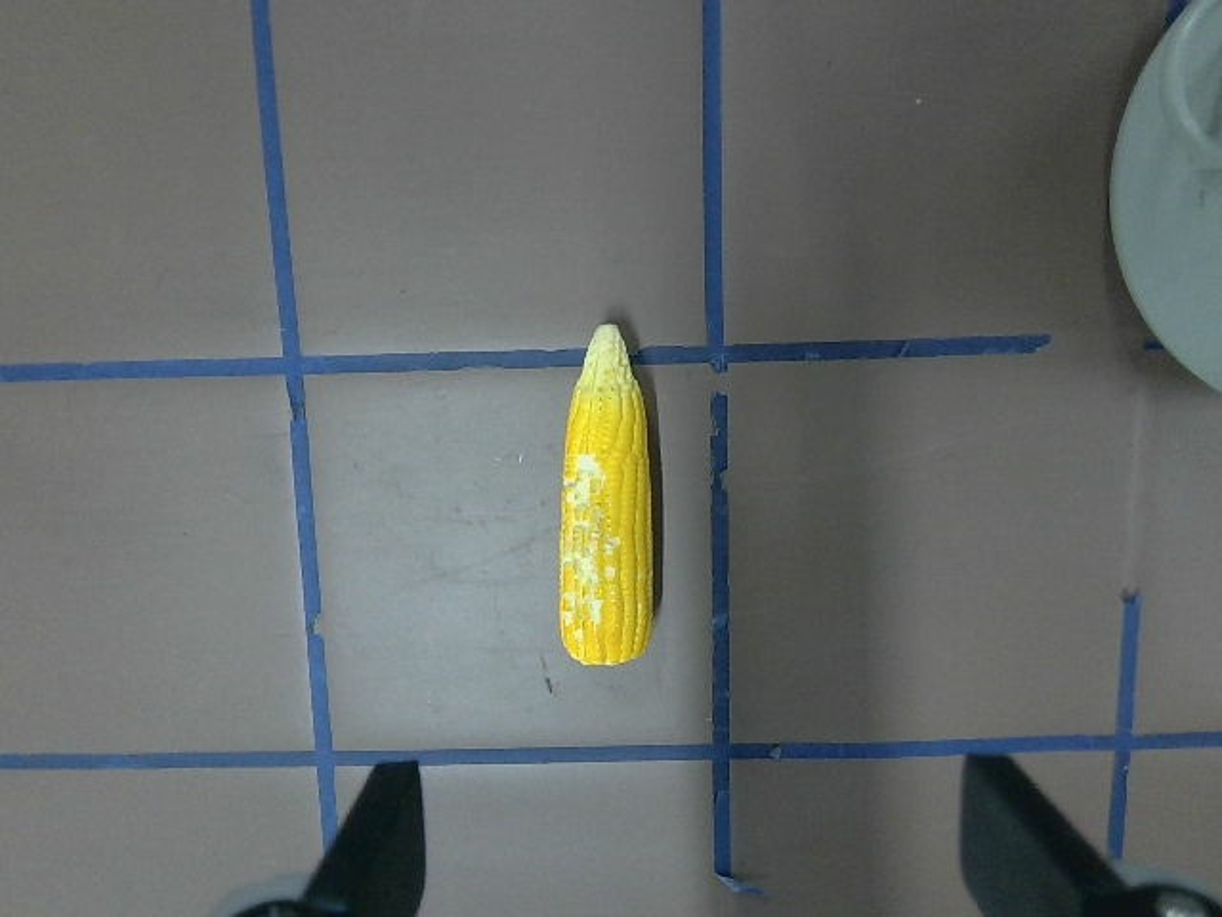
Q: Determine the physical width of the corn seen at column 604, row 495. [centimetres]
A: roughly 4.7 cm
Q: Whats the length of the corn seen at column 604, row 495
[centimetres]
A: roughly 18.1 cm
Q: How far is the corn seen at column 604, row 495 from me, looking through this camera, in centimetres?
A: roughly 46.3 cm
